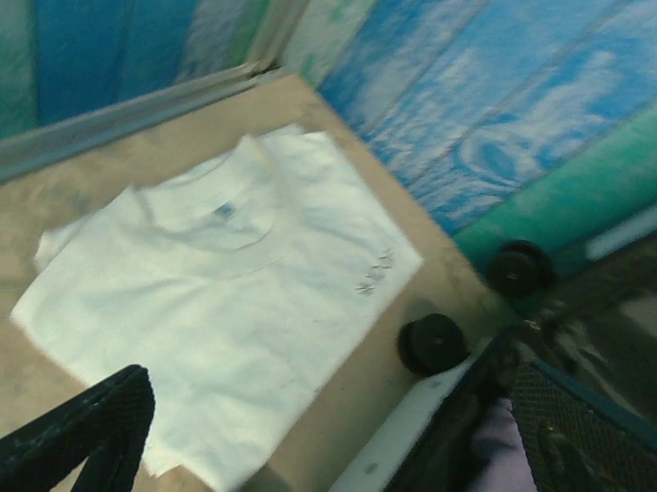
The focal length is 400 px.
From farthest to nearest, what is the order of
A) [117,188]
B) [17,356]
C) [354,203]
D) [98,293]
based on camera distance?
[354,203] > [117,188] > [98,293] > [17,356]

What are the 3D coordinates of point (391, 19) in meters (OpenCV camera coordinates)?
(0.072, -0.269, 0.472)

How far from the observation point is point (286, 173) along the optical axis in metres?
0.441

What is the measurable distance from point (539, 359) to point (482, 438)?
107 mm

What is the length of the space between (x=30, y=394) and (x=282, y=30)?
486 mm

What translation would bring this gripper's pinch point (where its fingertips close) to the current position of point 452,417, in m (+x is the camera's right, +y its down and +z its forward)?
(0.094, 0.100, 0.213)

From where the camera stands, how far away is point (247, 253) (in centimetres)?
38.4

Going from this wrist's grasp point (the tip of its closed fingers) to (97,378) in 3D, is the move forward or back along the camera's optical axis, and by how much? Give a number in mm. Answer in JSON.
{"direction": "forward", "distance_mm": 183}

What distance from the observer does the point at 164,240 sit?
13.64 inches

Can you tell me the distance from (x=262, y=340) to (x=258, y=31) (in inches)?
16.04

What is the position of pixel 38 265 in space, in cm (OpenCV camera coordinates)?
(-21.4, 1.4, 29.1)

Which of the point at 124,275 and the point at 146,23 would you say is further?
the point at 146,23

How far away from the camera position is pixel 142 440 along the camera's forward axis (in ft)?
0.297

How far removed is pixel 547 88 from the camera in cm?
42.9

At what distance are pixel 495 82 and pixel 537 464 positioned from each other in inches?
17.99

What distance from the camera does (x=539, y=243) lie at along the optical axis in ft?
1.701

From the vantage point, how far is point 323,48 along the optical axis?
53.4cm

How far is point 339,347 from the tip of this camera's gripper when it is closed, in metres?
0.295

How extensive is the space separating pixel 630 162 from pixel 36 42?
565 mm

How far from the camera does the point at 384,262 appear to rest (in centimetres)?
45.6

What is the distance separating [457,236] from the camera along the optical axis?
575 millimetres

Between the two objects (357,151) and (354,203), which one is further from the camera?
(357,151)

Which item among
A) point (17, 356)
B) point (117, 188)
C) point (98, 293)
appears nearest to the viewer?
point (17, 356)

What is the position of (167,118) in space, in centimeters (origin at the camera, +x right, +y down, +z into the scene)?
(-17.0, -13.4, 41.7)

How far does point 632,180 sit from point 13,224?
0.584 meters

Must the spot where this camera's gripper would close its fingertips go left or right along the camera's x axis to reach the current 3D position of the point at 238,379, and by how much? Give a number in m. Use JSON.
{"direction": "left", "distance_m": 0.076}

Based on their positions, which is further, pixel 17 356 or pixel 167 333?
pixel 167 333
